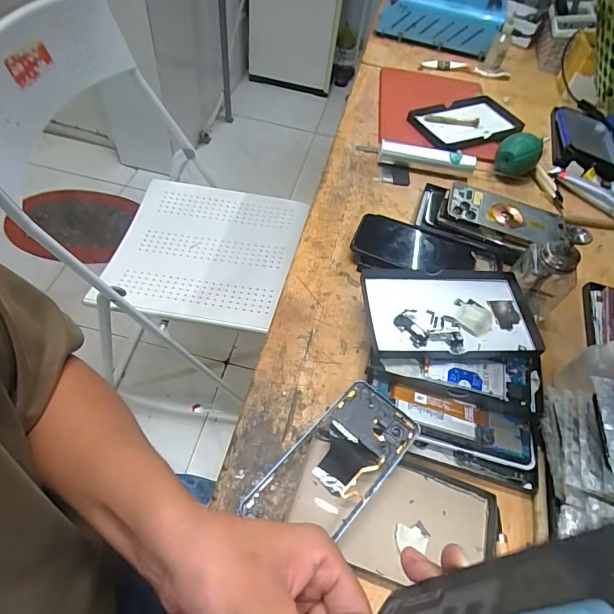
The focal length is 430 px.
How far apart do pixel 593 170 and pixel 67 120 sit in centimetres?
147.5

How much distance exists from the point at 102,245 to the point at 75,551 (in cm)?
108.3

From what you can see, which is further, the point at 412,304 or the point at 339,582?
the point at 412,304

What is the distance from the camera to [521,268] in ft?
1.577

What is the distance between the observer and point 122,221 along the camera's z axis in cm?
132.9

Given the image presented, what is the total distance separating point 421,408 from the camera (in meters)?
0.412

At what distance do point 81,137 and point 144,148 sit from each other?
0.725 feet

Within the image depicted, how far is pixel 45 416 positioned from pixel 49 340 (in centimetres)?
6.4

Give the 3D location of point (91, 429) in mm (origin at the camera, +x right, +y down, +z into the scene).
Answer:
(-161, 92, 322)

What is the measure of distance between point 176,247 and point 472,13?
2.217 feet

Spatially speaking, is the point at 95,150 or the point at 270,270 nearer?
the point at 270,270

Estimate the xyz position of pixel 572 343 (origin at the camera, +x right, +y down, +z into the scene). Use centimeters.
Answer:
(30.4, 4.2, 49.1)

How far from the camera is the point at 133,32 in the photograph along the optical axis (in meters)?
1.127

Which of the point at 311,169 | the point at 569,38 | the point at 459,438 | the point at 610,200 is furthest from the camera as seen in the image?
the point at 311,169

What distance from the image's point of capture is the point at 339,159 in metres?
0.632

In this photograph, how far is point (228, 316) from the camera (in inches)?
31.26

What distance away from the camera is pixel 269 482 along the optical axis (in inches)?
14.91

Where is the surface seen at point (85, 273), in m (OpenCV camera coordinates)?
(-0.337, -0.051, 0.653)

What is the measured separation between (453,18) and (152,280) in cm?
71.7

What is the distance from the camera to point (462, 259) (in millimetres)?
524

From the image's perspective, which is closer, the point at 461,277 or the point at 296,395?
the point at 296,395

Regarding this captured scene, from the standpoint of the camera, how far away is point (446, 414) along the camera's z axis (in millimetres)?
412

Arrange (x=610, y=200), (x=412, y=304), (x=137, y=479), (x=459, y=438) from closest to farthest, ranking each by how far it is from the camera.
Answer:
(x=137, y=479)
(x=459, y=438)
(x=412, y=304)
(x=610, y=200)
